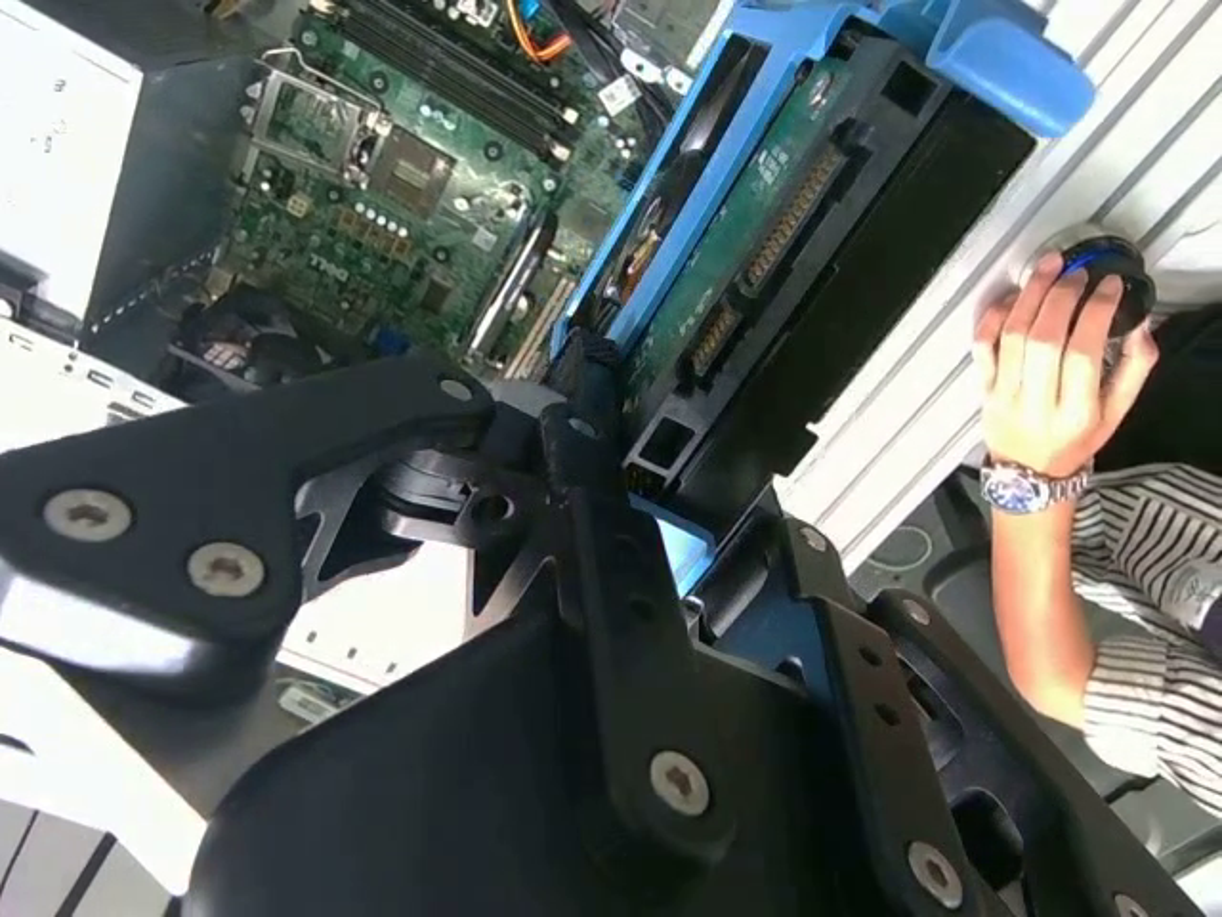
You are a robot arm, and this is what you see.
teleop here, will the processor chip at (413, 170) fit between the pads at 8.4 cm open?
yep
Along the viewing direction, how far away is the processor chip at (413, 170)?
roughly 46.1 cm
